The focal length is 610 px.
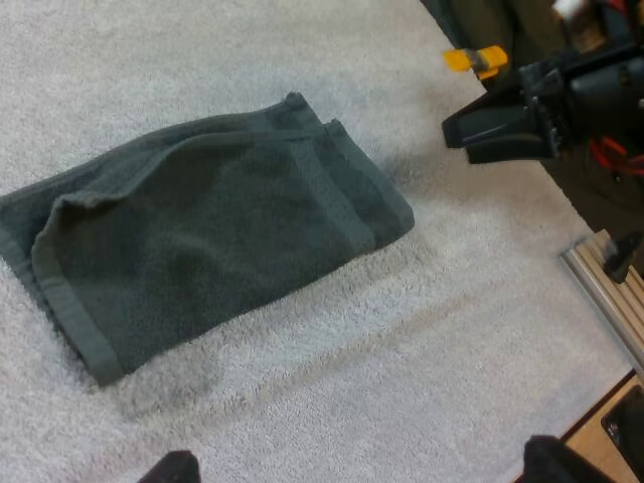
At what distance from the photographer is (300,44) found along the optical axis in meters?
0.518

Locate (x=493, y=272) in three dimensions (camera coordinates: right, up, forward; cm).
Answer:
(13.1, -1.7, 51.0)

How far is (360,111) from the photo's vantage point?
1.703ft

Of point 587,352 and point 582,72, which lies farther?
point 587,352

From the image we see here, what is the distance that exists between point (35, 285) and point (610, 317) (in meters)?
0.474

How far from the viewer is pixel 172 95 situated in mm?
415

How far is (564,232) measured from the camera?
59.4 cm

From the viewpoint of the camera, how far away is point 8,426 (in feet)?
0.915

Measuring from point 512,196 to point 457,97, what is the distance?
0.385 ft

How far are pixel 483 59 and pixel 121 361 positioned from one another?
0.507 metres

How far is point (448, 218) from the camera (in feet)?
1.677

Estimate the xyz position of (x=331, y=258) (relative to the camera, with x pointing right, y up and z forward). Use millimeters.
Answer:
(-3, -4, 415)

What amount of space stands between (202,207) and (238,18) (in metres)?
0.191

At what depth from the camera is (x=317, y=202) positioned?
0.433m

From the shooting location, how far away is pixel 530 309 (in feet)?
1.685

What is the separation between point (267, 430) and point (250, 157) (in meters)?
0.183

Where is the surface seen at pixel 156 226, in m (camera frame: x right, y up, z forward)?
(-0.105, 0.015, 0.361)

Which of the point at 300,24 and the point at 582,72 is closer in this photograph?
the point at 582,72

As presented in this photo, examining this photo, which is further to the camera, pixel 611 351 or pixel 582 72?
pixel 611 351

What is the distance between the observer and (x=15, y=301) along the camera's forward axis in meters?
0.304

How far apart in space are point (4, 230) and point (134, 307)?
0.075 metres
